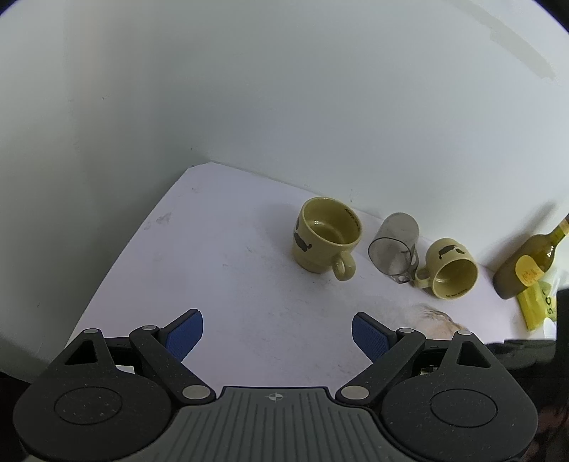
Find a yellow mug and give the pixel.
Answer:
[325,236]

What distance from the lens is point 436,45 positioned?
0.823 ft

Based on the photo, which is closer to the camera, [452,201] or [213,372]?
[213,372]

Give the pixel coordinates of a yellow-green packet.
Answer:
(536,305)

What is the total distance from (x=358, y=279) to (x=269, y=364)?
0.637 feet

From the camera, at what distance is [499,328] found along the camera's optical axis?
1.301 feet

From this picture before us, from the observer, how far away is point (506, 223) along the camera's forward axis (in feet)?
1.43

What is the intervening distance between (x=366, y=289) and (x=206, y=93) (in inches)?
16.36

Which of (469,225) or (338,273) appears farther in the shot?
(469,225)

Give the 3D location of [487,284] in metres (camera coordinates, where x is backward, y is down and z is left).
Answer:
(-0.470, 0.096, -0.481)

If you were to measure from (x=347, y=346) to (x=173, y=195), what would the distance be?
0.37m

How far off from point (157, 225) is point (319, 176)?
0.30 m

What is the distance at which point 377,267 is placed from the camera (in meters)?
0.42

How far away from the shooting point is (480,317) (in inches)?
15.89

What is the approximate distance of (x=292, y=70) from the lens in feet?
1.11

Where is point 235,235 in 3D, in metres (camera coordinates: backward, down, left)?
(-0.403, -0.011, 0.069)

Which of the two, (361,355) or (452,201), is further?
(452,201)

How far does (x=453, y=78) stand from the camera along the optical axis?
28.0 cm

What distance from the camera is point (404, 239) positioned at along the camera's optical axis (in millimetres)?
396

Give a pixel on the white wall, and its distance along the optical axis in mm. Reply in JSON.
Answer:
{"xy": [284, 106], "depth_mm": 386}

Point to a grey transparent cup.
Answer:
(394, 249)

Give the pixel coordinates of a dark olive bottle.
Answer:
(526, 264)
